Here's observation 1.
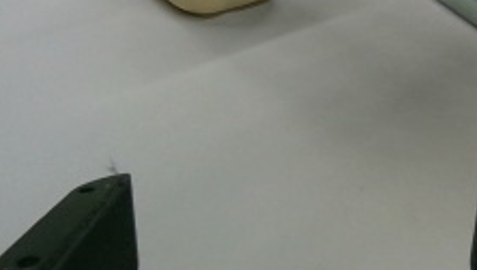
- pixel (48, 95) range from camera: 227 millimetres
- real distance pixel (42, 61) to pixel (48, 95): 28 millimetres
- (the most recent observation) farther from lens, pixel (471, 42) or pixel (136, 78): pixel (471, 42)
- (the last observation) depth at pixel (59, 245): 70 millimetres
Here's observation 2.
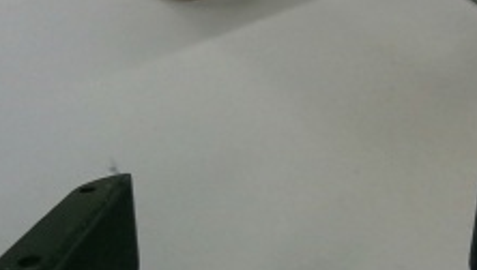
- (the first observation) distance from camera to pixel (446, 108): 263 millimetres
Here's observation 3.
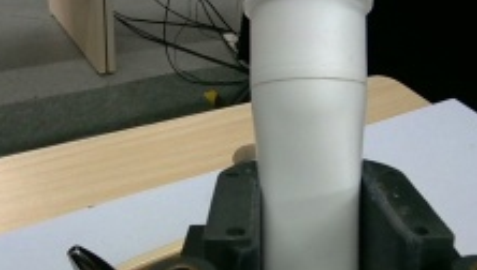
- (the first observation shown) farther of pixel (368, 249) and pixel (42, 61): pixel (42, 61)
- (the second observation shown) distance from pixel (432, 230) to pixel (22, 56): 203 millimetres
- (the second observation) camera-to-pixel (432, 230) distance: 182 millimetres
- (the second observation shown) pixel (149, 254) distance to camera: 163 millimetres
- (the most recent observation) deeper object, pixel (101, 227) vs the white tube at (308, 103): pixel (101, 227)
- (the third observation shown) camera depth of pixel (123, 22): 2239 millimetres
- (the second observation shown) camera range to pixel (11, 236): 162 millimetres
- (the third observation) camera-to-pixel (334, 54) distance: 88 millimetres
